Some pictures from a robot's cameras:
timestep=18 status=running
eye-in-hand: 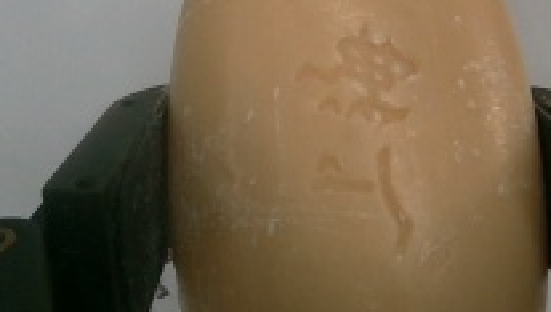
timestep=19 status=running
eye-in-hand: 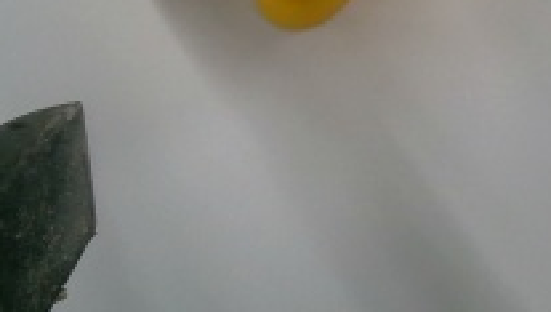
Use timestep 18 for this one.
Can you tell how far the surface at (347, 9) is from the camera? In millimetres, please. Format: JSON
{"answer_mm": 77}
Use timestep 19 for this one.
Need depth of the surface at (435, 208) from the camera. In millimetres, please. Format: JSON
{"answer_mm": 153}
